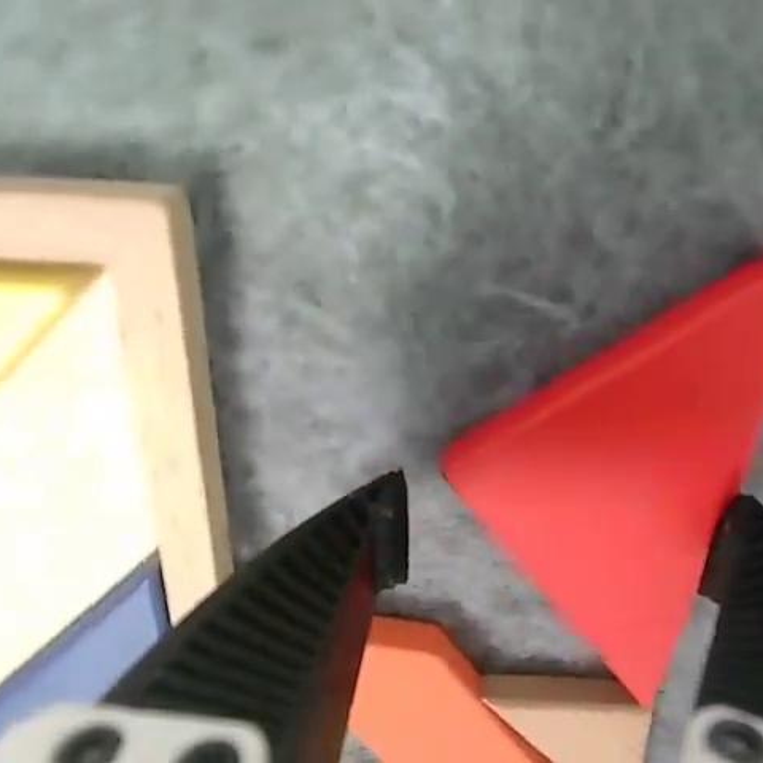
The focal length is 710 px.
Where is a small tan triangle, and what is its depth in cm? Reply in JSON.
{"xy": [577, 719], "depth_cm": 14.3}
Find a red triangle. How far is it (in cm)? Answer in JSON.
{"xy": [601, 480], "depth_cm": 12.0}
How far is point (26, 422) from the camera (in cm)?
12.3
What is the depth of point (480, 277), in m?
0.112
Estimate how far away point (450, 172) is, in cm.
10.4
